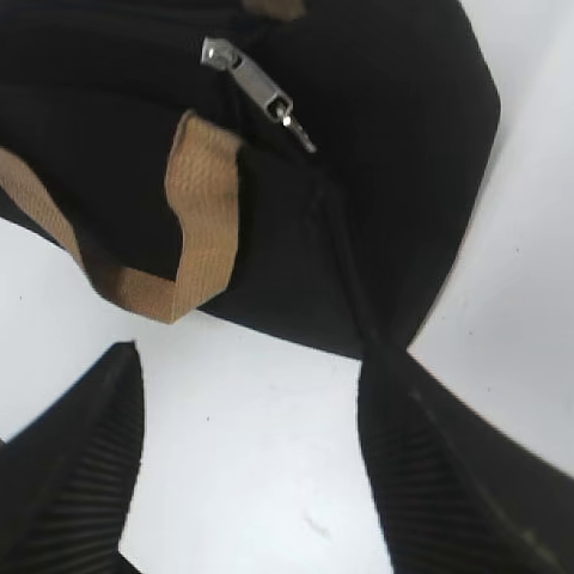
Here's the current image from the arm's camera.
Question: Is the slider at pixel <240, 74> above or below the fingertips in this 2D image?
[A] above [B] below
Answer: A

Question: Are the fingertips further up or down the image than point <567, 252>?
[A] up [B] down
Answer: B

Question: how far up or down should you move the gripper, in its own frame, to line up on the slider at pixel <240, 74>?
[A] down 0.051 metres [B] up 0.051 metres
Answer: B

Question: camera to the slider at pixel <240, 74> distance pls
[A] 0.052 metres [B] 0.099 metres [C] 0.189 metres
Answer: C

